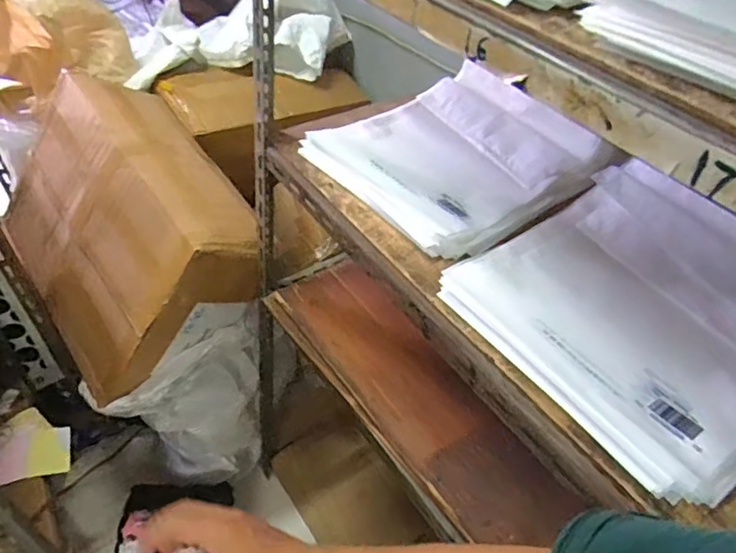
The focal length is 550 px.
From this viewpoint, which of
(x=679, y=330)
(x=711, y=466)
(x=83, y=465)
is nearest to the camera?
(x=711, y=466)

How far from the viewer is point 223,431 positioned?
126.7 cm

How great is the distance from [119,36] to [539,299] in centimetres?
129.4

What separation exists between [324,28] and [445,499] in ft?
3.88

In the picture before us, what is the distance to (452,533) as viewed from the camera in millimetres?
786

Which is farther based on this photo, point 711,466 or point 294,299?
point 294,299

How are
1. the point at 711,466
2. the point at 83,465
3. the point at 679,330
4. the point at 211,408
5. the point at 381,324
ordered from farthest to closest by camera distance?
the point at 83,465 > the point at 211,408 > the point at 381,324 > the point at 679,330 > the point at 711,466

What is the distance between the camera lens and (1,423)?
1.16m

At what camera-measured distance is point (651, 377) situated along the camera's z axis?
1.868 feet

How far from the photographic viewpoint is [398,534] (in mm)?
1326

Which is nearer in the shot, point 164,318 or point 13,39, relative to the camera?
point 164,318

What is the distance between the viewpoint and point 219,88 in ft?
4.29

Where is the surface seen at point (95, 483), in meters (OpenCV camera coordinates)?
(-0.701, 0.533, 1.417)

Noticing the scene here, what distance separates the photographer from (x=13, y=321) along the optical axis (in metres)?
1.17

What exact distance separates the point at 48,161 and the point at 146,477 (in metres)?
0.83

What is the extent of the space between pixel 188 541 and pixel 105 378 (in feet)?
2.54

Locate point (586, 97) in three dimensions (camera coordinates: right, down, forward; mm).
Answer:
(153, -125, 386)

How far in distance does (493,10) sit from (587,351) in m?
0.36

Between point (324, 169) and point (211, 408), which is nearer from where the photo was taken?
point (324, 169)

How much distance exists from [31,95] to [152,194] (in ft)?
2.03

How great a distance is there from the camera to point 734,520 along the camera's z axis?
1.633 ft

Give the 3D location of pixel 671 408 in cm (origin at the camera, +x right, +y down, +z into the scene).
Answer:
(29.9, 12.9, 54.2)

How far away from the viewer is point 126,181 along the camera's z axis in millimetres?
1029
